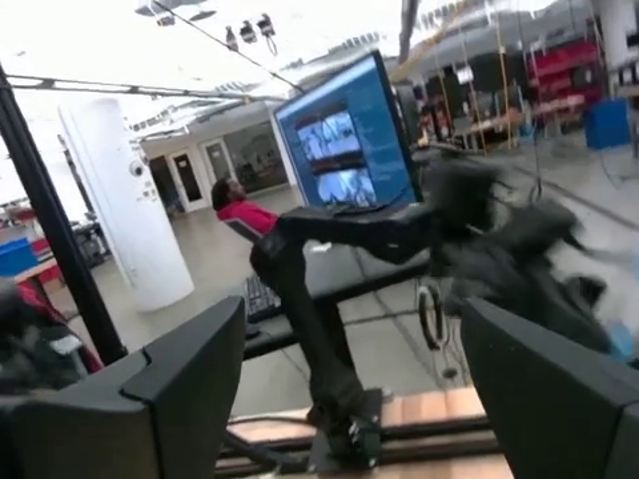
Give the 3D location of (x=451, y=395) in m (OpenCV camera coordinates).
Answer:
(0.259, 0.307, 0.842)

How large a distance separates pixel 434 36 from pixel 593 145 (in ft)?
8.585

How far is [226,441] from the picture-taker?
0.765 m

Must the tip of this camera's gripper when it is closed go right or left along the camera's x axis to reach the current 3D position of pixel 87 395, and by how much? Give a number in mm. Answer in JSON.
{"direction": "left", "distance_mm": 41}

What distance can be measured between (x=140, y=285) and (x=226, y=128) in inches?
89.78

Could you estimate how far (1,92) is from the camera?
64.5 centimetres

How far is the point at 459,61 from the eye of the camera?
18.282 feet

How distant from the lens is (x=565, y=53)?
5.524m

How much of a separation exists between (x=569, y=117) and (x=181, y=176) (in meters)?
5.148

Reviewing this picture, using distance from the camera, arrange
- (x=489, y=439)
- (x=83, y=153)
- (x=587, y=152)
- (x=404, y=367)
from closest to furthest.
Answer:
1. (x=489, y=439)
2. (x=404, y=367)
3. (x=83, y=153)
4. (x=587, y=152)

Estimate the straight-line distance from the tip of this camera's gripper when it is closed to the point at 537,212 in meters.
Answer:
0.341

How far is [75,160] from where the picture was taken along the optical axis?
4114 millimetres

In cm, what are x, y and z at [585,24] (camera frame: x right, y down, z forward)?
(334.0, -270.4, 539.4)

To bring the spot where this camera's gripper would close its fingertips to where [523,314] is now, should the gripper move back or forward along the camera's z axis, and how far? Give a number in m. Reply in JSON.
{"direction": "forward", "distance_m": 0.253}

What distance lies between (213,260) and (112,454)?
573.1cm

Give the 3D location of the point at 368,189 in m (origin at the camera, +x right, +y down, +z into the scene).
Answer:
(0.133, -0.137, 1.185)

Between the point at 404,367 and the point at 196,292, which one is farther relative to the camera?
the point at 196,292

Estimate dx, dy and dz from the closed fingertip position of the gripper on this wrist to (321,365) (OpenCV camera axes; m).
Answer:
(-0.006, 0.193, 0.611)

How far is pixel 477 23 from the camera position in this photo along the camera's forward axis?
5.419 metres

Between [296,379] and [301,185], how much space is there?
4.935ft

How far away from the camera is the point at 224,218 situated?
3.519m

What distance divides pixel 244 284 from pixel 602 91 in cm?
594.3

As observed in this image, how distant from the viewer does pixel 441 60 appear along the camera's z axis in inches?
218.65

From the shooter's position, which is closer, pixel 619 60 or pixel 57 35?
pixel 57 35

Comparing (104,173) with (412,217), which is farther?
(104,173)

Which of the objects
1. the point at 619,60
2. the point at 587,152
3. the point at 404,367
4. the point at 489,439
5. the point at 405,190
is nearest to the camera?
the point at 489,439

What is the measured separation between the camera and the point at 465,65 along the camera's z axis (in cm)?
559.0
